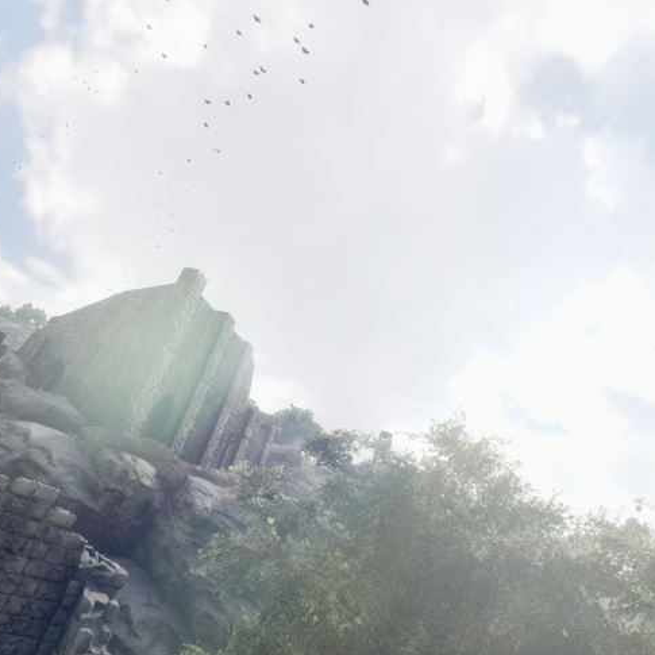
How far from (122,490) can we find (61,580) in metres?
7.63

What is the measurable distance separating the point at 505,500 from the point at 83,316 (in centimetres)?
2983

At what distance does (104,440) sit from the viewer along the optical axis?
67.8 ft

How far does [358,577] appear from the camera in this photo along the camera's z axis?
7.69 metres

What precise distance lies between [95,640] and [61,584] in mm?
2220

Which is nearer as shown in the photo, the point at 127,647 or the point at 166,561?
the point at 127,647

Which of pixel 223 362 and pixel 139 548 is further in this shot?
pixel 223 362

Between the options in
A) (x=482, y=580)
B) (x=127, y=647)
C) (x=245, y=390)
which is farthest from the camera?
(x=245, y=390)

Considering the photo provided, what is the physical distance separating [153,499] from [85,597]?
29.7 ft

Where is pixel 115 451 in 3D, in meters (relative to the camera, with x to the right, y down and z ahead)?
(-10.04, 5.99, 19.93)

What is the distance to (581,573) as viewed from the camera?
20.2 feet

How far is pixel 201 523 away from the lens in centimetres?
1814

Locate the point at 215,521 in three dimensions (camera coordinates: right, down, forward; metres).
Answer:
(-5.00, 8.76, 18.49)

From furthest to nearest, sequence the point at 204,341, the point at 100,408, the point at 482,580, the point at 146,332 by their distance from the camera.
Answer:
the point at 204,341 > the point at 146,332 > the point at 100,408 > the point at 482,580

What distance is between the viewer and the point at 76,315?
101ft

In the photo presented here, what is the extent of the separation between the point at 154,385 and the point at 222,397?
870 cm

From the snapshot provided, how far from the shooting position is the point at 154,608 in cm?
1570

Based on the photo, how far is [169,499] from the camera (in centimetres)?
1920

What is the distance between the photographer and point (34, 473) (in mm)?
17382

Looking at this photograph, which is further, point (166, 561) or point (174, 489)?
point (174, 489)

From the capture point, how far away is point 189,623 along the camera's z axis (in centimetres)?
1577

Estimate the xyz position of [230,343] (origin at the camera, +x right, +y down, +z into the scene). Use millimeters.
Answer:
(-7940, 1553, 35186)

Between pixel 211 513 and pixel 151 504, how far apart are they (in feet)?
8.75
